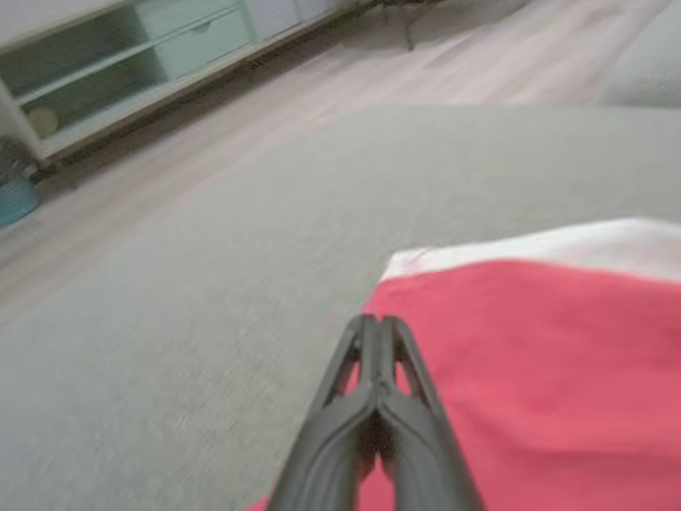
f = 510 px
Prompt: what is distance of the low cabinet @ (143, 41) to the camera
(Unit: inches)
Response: Looks like 78.0 inches.

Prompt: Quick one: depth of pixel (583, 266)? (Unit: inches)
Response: About 6.2 inches.

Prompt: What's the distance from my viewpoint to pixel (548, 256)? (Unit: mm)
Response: The depth is 168 millimetres.

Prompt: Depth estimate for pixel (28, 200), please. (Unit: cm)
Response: That's 182.7 centimetres.

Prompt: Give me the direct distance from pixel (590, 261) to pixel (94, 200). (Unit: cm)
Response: approx 183.5 centimetres

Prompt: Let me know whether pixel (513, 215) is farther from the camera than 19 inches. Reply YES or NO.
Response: NO

